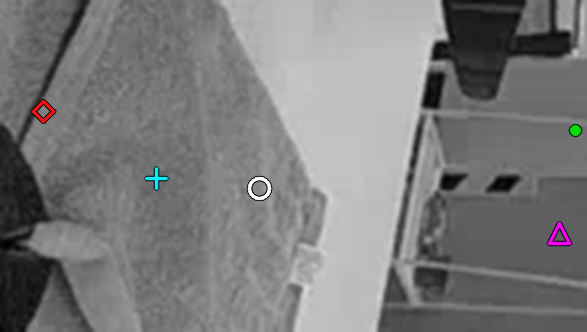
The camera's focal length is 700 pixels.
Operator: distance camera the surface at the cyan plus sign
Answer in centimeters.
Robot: Approximately 26.8 cm
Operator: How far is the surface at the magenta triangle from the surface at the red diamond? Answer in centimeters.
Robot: Approximately 224.7 cm
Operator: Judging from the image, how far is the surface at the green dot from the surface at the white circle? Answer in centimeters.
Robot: Approximately 222.8 cm
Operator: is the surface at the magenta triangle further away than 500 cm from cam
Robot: No
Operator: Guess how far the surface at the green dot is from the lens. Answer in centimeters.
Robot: Approximately 237.5 cm
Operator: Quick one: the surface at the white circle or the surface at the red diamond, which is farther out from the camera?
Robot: The surface at the white circle
